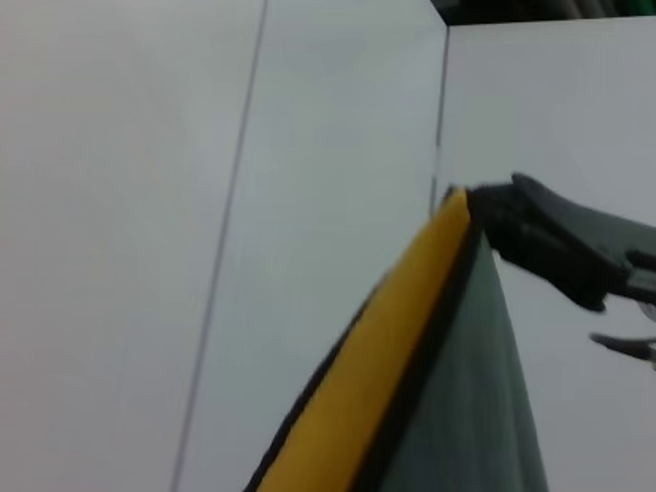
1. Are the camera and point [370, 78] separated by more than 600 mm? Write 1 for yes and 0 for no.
1
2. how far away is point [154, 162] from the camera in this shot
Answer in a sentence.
Point [154, 162] has a depth from the camera of 61.3 cm.
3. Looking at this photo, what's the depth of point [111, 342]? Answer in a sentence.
The range from the camera to point [111, 342] is 56.6 cm.
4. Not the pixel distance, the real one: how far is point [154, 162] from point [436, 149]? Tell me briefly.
Straight-line distance, point [154, 162] to point [436, 149]: 57.8 cm.
